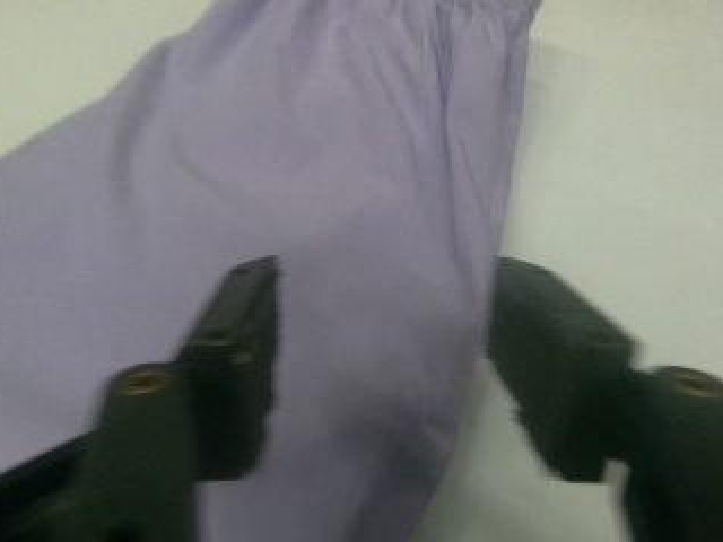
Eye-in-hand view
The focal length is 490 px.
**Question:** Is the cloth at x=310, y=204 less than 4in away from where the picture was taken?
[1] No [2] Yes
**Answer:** 1

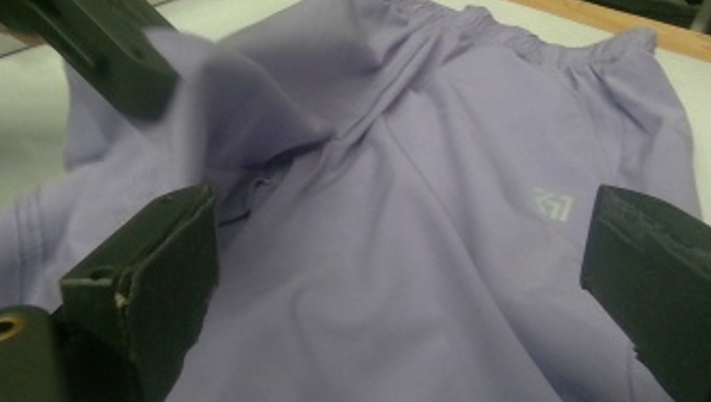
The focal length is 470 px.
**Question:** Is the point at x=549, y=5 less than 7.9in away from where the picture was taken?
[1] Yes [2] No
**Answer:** 2

